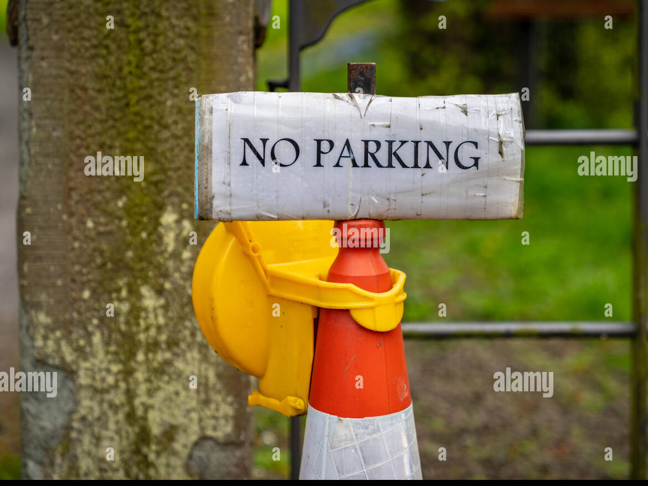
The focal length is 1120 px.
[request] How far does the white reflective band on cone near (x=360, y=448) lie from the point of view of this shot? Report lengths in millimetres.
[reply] I'd say 1373mm.
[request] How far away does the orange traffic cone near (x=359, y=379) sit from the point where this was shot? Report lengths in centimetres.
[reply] Its depth is about 137.0cm.
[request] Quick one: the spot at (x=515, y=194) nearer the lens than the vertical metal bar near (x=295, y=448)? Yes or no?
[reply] Yes
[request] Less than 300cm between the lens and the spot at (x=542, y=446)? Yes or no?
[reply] Yes
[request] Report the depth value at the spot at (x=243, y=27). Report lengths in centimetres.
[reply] About 178.1cm.
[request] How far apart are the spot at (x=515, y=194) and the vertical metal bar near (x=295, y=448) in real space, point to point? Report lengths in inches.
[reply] 29.5in or so.
